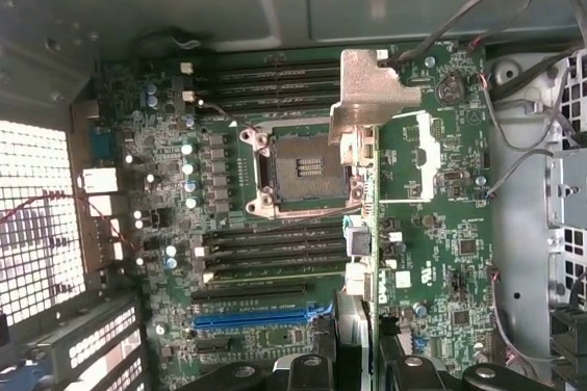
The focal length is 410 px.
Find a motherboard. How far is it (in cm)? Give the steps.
Position in the image: (260, 220)
Edges: (132, 225), (487, 204)
Size in pixels = √((487 - 132)² + (225 - 204)²) = 356 px
Actual size ≈ 27.7 cm
Distance from the camera = focal length · actual size / size in pixels = 410 · 27.7 / 356 = 31.9 cm
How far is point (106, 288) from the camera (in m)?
0.307
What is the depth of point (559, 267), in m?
0.345
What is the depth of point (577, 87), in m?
0.310
